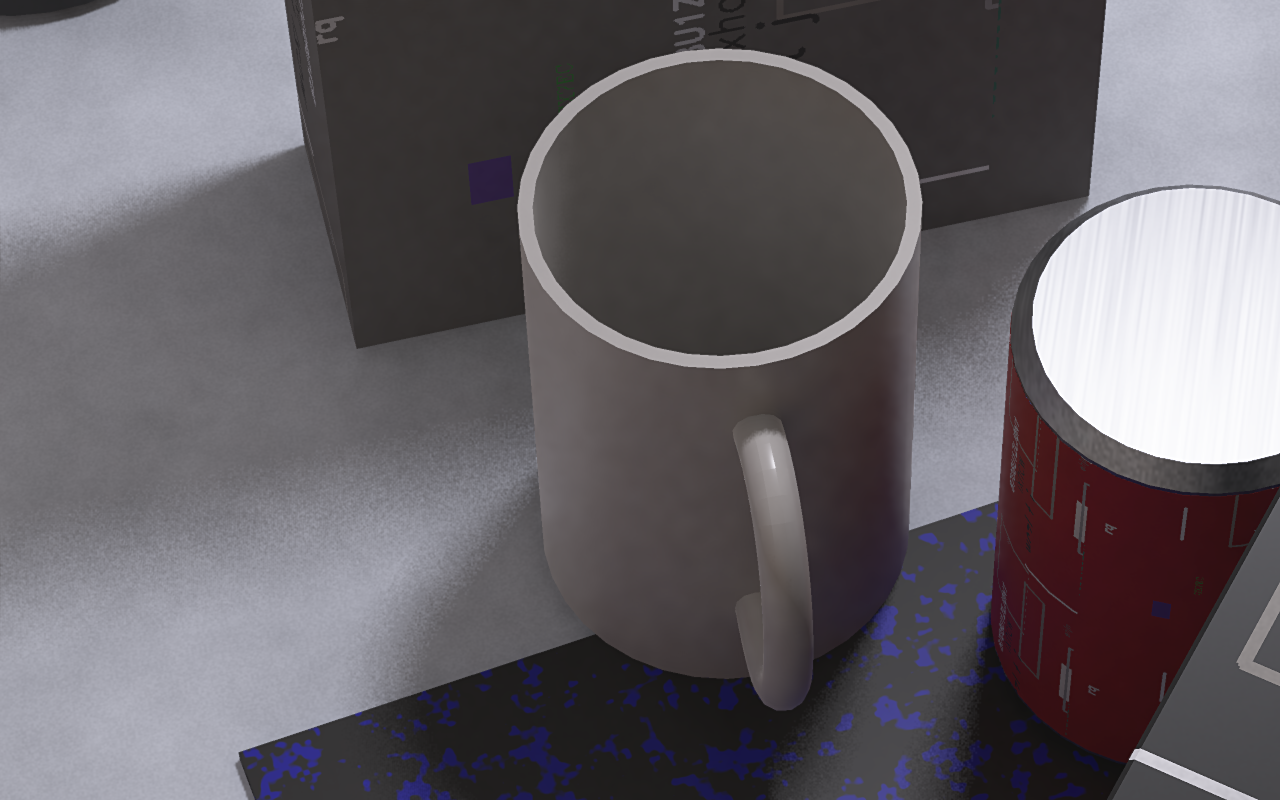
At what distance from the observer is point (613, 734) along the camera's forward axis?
3.126 ft

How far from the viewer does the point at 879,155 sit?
908 millimetres

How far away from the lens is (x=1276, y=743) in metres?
0.583

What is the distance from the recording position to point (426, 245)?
99.1 cm

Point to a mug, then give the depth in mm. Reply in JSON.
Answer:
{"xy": [729, 447], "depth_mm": 891}

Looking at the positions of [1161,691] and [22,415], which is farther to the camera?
[22,415]

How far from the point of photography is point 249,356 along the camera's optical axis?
3.333 feet

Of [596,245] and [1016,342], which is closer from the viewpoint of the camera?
[1016,342]

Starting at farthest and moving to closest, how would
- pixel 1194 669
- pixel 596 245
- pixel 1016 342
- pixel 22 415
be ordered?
pixel 22 415 > pixel 596 245 > pixel 1016 342 > pixel 1194 669

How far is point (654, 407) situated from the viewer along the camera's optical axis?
0.883 meters

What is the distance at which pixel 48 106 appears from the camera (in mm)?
1059

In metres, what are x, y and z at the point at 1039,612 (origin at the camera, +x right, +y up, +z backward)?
(0.081, -0.043, -0.918)

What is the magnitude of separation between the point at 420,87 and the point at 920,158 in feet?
0.408

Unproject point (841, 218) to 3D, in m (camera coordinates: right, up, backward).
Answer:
(0.042, 0.038, -0.939)

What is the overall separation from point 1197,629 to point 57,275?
11.29 inches

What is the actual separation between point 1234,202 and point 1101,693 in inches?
4.16

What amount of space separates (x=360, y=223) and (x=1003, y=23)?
145mm

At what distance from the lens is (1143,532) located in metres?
0.871
